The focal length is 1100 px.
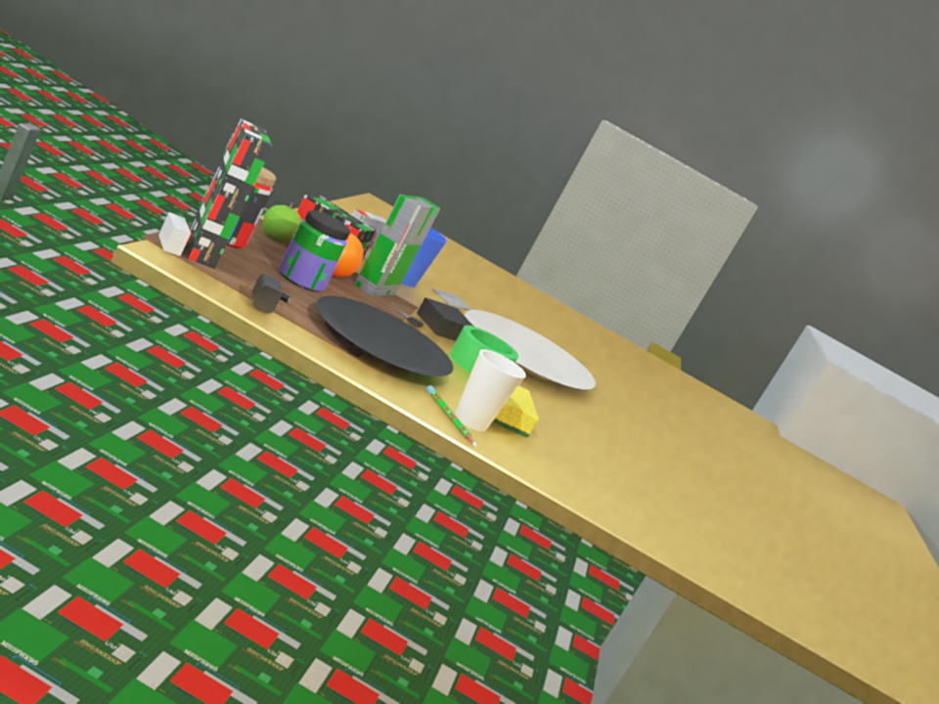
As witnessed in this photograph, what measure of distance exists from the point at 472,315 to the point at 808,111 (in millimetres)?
3027

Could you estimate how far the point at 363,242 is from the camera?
1.898m

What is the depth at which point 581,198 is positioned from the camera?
15.582ft

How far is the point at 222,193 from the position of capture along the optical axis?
151.5 cm

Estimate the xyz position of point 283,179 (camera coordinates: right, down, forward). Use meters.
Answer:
(-0.941, -0.872, 5.575)

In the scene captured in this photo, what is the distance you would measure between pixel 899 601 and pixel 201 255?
1.205m

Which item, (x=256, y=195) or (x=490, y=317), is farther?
(x=490, y=317)

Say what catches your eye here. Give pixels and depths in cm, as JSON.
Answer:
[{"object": "box", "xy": [442, 319], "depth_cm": 181.3}]

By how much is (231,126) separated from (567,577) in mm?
3305

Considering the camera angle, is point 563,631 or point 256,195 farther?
point 563,631

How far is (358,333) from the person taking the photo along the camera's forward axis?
1.603m

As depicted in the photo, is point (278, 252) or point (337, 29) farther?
point (337, 29)

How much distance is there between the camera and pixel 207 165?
18.902 feet

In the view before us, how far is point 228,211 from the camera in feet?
5.012

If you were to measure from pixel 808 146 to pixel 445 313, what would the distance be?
313.6 cm

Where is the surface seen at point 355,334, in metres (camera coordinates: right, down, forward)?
(-0.164, -0.025, 1.592)

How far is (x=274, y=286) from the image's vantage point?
4.897ft

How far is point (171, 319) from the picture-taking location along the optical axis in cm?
371.0
